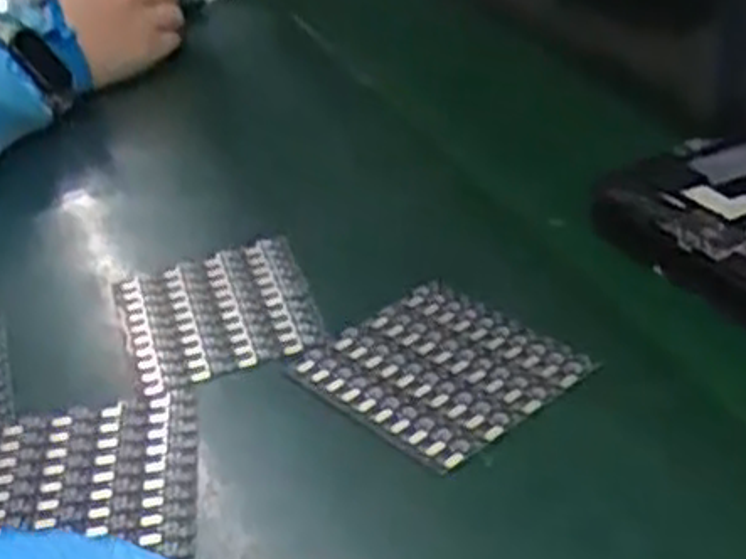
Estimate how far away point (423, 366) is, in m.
0.499
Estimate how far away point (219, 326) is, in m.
0.556
